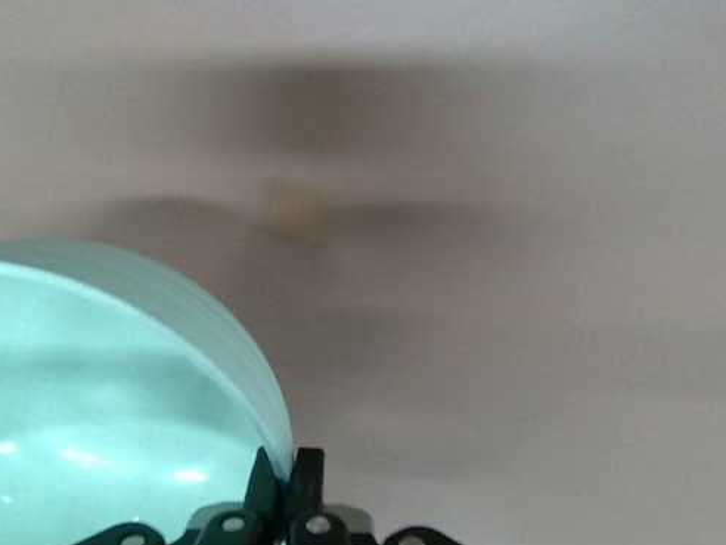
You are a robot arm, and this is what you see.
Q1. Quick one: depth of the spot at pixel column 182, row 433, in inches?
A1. 7.5 inches.

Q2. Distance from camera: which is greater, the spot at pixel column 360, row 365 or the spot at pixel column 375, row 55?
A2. The spot at pixel column 360, row 365.

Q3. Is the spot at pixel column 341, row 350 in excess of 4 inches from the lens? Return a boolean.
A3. True

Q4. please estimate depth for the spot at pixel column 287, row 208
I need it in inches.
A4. 8.8 inches.

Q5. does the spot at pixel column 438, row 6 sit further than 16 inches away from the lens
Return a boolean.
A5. False

